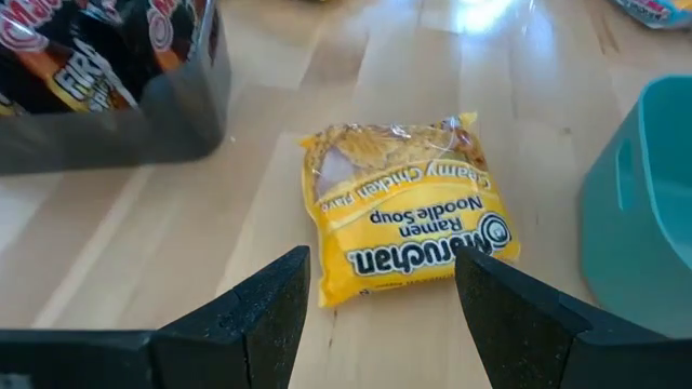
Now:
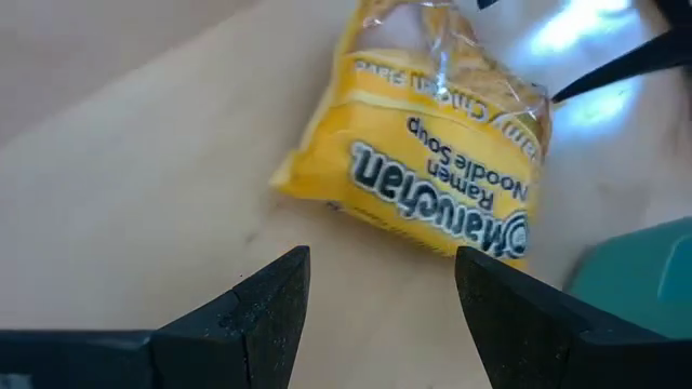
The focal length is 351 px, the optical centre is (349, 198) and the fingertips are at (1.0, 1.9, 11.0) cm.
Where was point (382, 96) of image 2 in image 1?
[346, 216]
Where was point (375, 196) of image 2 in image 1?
[379, 274]
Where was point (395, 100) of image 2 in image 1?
[356, 211]
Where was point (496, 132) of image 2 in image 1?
[434, 177]
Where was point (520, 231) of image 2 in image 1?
[494, 226]
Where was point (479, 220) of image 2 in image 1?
[459, 240]
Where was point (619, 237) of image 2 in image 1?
[592, 164]
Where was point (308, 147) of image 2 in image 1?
[325, 272]
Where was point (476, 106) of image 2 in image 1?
[410, 171]
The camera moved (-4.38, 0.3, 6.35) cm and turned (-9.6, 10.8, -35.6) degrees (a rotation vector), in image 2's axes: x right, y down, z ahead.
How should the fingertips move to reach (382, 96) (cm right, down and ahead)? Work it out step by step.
In image 1: (346, 216)
Lens distortion: small
With the camera's turn undone = (346, 216) rotated by (9.6, -10.8, 35.6) degrees = (291, 135)
Disparity in x = 291 − 382 = -91 px
Pixels from centre = 291 − 349 = -58 px
Depth = (focal length × move right − pixels from centre × move ahead) ÷ disparity = (351 × (-4.38) − (-58) × 6.35) ÷ (-91) = (-1537.38 − (-368.3)) ÷ (-91) = -1169.08 ÷ (-91) = 12.8 cm
Right of the camera = (x − centre x) × depth ÷ focal length = (382 − 349) × 12.8 ÷ 351 = 1.2 cm
Down from the camera = (y − centre y) × depth ÷ focal length = (96 − 198) × 12.8 ÷ 351 = -3.7 cm
From the fingertips = (right, down, depth) − fingertips = (1.2, -3.7, 12.8) − (1.0, 1.9, 11.0) = (0.2, -5.6, 1.8) cm
Between the fingers? no
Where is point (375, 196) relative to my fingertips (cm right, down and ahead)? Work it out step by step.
In image 1: (379, 274)
Lens distortion: small
With the camera's turn undone = (379, 274) rotated by (9.6, -10.8, 35.6) degrees = (285, 201)
Disparity in x = 285 − 375 = -90 px
Pixels from centre = 285 − 349 = -64 px
Depth = (focal length × move right − pixels from centre × move ahead) ÷ disparity = (351 × (-4.38) − (-64) × 6.35) ÷ (-90) = (-1537.38 − (-406.4)) ÷ (-90) = -1130.98 ÷ (-90) = 12.6 cm
Right of the camera = (x − centre x) × depth ÷ focal length = (375 − 349) × 12.6 ÷ 351 = 0.9 cm
Down from the camera = (y − centre y) × depth ÷ focal length = (196 − 198) × 12.6 ÷ 351 = -0.1 cm
From the fingertips = (right, down, depth) − fingertips = (0.9, -0.1, 12.6) − (1.0, 1.9, 11.0) = (-0.1, -2.0, 1.6) cm
Between the fingers? no
